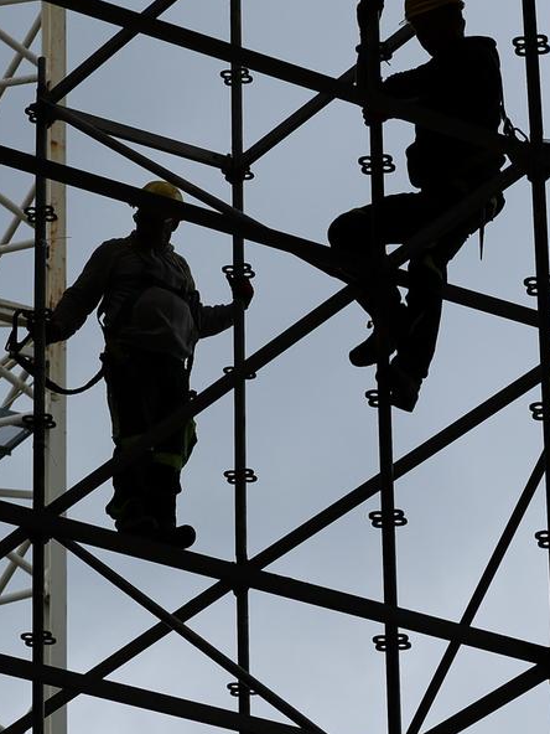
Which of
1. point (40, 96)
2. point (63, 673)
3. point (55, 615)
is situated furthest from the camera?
point (55, 615)

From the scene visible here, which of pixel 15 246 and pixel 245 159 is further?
pixel 15 246

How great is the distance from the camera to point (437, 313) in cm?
1349

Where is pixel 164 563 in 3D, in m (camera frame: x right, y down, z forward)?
(-0.47, 0.83, 12.73)

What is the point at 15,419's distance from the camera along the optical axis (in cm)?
2144

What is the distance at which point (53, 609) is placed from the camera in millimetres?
21896

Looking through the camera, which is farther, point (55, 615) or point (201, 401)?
point (55, 615)

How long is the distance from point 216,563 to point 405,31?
3385 mm

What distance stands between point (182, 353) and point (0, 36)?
9.13 m

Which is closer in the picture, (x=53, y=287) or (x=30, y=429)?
(x=30, y=429)

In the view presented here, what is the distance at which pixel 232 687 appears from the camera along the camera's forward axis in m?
13.9

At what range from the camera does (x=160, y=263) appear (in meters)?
14.5

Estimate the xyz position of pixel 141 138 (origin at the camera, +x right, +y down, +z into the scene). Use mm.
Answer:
(-664, -1139, 15080)

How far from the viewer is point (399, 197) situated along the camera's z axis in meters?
13.6

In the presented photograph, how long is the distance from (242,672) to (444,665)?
39.2 inches

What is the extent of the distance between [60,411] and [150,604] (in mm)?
9264

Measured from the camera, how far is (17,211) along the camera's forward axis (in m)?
21.9

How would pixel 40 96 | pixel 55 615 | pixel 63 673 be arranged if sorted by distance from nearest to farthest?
pixel 63 673 < pixel 40 96 < pixel 55 615

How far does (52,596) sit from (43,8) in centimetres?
449

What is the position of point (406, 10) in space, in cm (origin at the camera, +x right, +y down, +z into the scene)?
(61, -164, 1396)

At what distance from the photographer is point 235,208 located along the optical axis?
14809 mm

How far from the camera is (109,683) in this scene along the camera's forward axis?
41.5 feet

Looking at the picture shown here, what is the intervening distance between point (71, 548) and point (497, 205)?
2.53 metres
